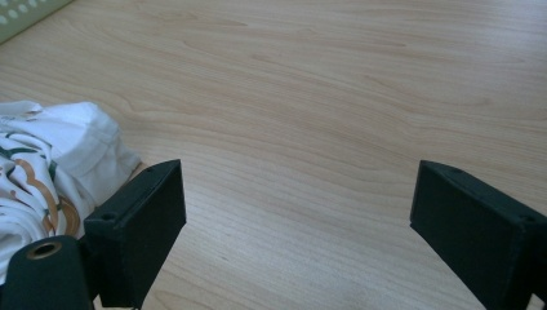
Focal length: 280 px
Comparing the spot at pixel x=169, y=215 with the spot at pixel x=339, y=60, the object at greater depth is the spot at pixel x=339, y=60.
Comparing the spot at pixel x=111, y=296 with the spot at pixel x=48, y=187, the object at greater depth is the spot at pixel x=48, y=187.
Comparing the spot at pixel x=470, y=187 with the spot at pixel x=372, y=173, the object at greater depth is the spot at pixel x=372, y=173.
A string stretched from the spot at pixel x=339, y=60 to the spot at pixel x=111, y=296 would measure 0.262 m.
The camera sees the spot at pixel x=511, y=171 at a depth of 0.184 m.
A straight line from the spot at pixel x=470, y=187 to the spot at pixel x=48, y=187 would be 0.210 m long.
